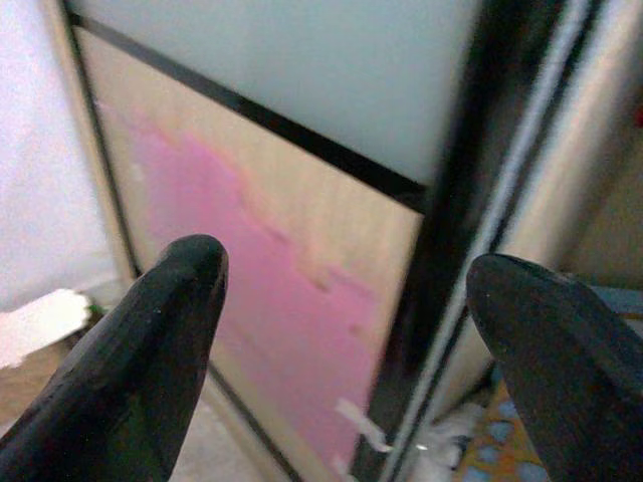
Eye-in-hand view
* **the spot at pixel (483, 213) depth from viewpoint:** 0.251 m
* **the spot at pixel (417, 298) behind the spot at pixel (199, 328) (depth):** 0.231 m
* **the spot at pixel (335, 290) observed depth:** 0.384 m
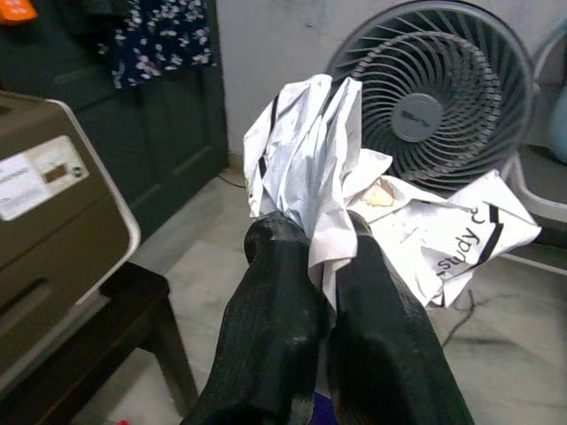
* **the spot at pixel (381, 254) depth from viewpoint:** 0.067 m
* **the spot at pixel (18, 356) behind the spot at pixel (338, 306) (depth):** 0.292 m
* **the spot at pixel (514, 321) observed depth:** 0.970 m
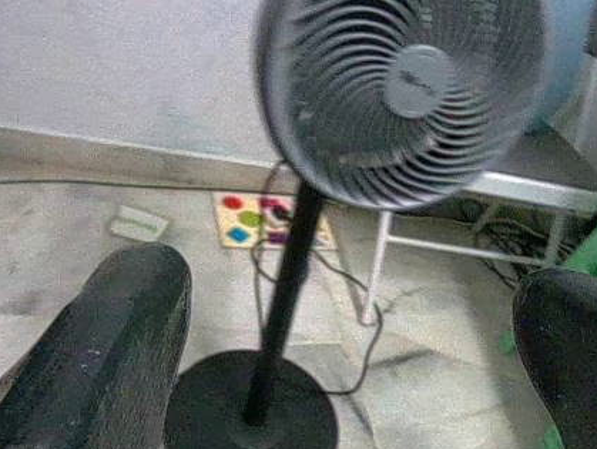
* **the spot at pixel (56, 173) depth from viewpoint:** 1.298 m
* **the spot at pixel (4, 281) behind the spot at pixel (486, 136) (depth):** 0.519 m
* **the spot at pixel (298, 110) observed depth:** 0.486 m
